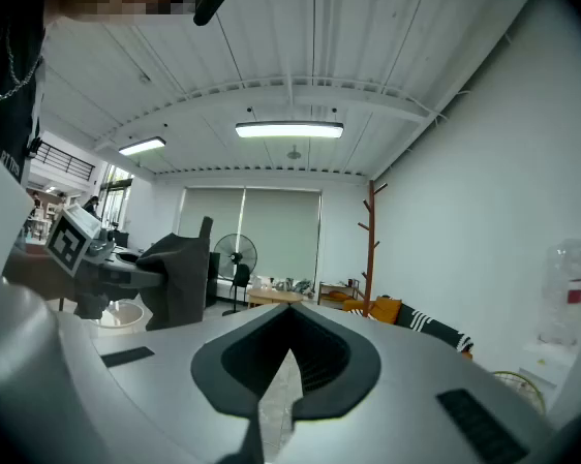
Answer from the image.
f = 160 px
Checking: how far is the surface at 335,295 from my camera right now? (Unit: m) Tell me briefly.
Its depth is about 2.63 meters.
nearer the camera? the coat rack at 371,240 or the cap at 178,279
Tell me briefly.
The cap is nearer the lens.
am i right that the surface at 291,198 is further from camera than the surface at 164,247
Yes.
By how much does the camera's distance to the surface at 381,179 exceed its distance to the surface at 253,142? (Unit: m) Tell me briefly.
Just about 0.38 meters.
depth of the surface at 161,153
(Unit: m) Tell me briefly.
Roughly 2.52 meters from the viewpoint.
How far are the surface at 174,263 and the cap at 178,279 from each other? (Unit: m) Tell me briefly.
Roughly 0.03 meters in a straight line.
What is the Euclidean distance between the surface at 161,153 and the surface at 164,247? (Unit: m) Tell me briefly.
Looks like 3.76 meters.
